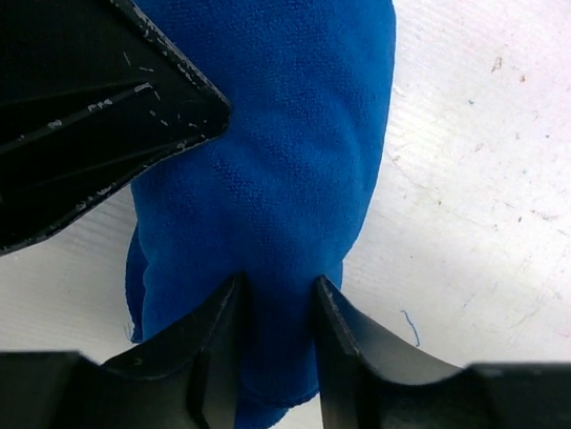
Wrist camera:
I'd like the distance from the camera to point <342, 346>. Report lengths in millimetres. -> 85 millimeters
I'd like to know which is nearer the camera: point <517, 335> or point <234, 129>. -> Point <234, 129>
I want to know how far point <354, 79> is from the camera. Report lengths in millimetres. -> 133 millimeters
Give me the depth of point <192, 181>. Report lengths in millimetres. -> 131 millimeters
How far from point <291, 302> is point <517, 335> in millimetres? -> 164 millimeters
